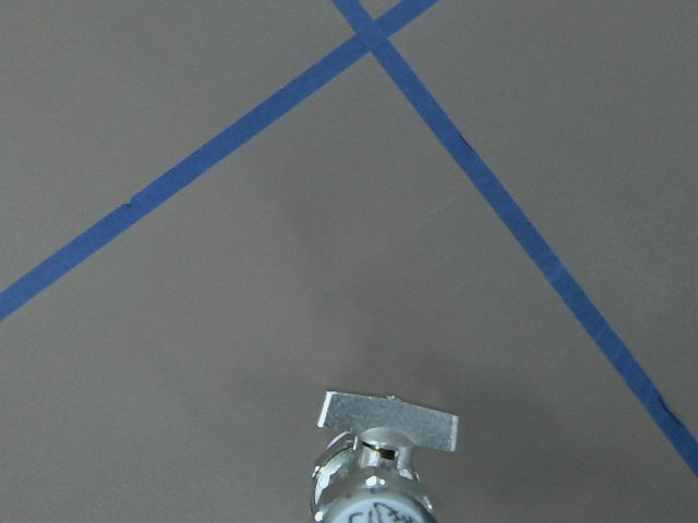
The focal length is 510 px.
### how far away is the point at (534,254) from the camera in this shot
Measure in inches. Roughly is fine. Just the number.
9

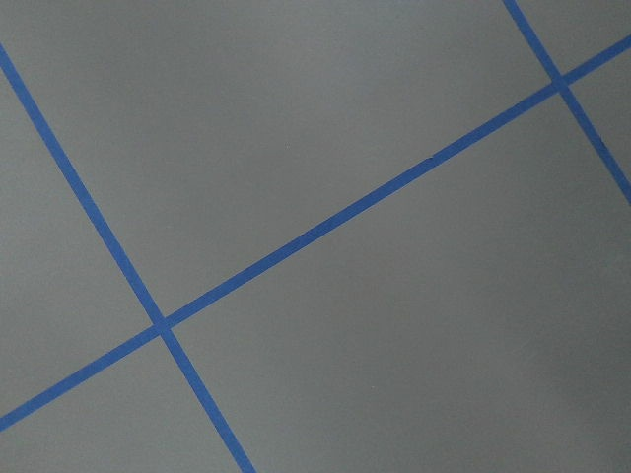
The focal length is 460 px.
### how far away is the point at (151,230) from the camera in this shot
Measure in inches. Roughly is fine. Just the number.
15

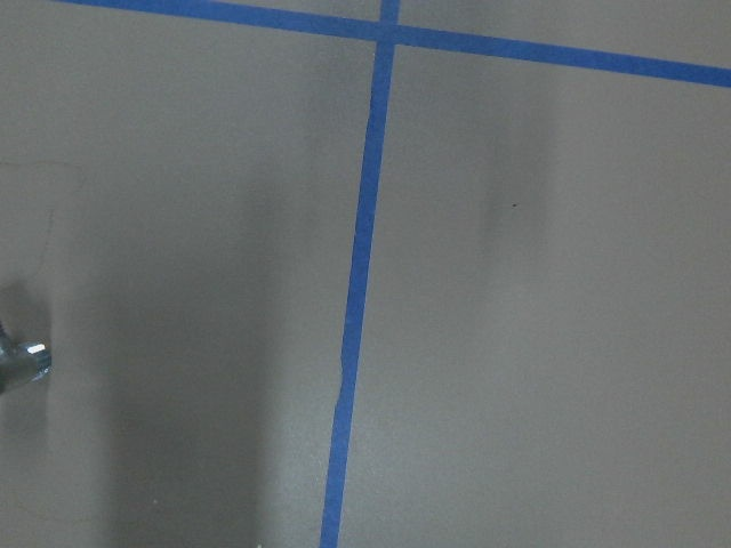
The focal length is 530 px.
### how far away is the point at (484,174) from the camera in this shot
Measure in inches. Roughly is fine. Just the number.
12

